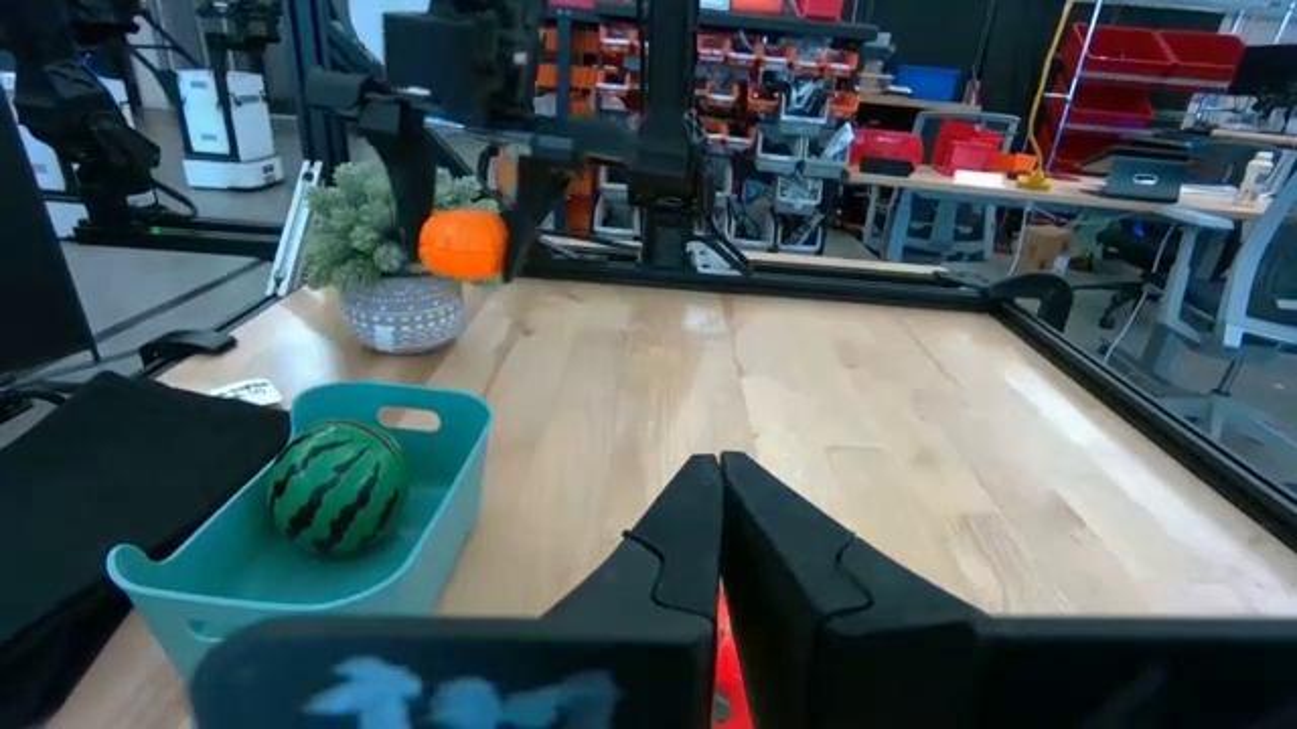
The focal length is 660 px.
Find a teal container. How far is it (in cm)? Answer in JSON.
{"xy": [240, 578], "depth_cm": 27.9}
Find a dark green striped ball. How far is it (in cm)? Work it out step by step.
Pixel: (339, 478)
Edge pixels: (338, 422), (338, 553)
Span in pixels = 553 − 422 = 131 px
Actual span ≈ 5.8 cm
Depth = focal length × actual span / span in pixels = 660 × 5.8 / 131 = 29.2 cm
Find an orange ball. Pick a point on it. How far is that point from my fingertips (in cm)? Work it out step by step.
Where the fingertips would meet: at (714, 478), depth ≈ 10.9 cm
Orange ball: at (467, 233), depth ≈ 36.6 cm
Forward = object depth − fingertip depth = 36.6 − 10.9 = 25.7 cm
Right of the fingertips ≈ -11.3 cm
Down from the fingertips ≈ -9.2 cm
Total distance = √(forward² + right² + down²) = √(25.7² + (-11.3)² + (-9.2)²) = 29.5 cm
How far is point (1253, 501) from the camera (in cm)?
39.5
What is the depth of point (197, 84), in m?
3.391
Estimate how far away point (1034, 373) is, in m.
0.567
